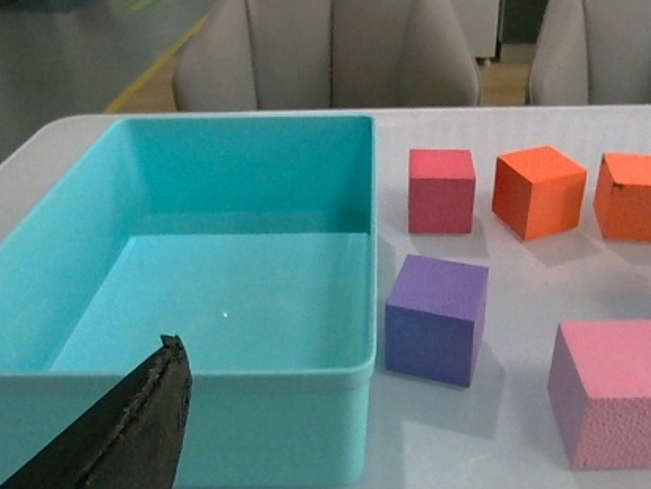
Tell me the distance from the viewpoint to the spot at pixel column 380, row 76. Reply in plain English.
From the lens, the spot at pixel column 380, row 76 is about 103.1 centimetres away.
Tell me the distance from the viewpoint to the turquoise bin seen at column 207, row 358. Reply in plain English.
From the lens, the turquoise bin seen at column 207, row 358 is about 46.2 centimetres away.
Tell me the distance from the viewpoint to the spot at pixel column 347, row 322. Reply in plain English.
From the lens, the spot at pixel column 347, row 322 is about 48.3 centimetres away.
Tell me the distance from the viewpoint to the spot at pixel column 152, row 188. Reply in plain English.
From the lens, the spot at pixel column 152, row 188 is about 61.1 centimetres away.
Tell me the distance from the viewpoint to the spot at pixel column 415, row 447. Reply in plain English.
From the lens, the spot at pixel column 415, row 447 is about 38.9 centimetres away.
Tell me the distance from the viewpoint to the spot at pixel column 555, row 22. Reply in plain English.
From the lens, the spot at pixel column 555, row 22 is about 95.5 centimetres away.
